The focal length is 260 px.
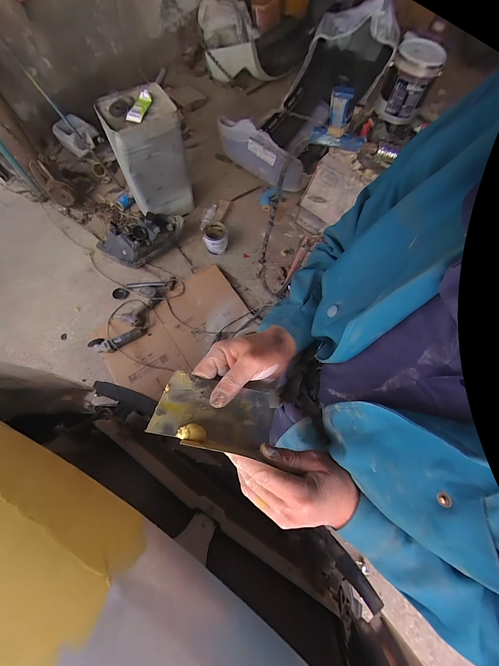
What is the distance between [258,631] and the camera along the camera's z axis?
1.085 feet

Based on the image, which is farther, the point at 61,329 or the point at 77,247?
the point at 77,247

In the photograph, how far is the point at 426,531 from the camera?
0.695ft

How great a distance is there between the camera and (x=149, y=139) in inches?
56.04

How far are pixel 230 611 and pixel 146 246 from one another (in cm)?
172.3

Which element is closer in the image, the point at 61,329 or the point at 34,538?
the point at 34,538

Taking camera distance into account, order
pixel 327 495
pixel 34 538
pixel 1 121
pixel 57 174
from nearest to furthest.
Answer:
pixel 327 495 < pixel 34 538 < pixel 1 121 < pixel 57 174

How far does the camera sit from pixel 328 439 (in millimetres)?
361

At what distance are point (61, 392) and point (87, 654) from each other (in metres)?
0.46

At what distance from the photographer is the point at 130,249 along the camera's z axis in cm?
164.5

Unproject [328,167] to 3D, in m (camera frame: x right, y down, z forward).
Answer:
(0.288, -0.598, 0.961)

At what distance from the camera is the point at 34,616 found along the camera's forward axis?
0.27 m

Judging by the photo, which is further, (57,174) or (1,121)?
(57,174)

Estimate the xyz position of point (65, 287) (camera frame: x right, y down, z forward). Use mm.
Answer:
(-1148, -281, 1672)

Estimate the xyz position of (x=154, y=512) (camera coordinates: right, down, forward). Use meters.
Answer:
(-0.208, 0.393, 0.568)

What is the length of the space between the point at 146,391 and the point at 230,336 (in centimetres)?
58.2

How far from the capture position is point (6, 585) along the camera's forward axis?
0.28 metres

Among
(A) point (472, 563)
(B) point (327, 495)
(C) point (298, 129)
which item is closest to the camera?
(A) point (472, 563)

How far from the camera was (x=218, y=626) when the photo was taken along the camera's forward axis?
0.31m

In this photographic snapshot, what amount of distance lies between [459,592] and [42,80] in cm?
311.9

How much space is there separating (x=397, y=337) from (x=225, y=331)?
136.7 centimetres

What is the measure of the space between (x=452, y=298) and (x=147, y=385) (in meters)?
1.55

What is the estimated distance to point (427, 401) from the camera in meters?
0.22
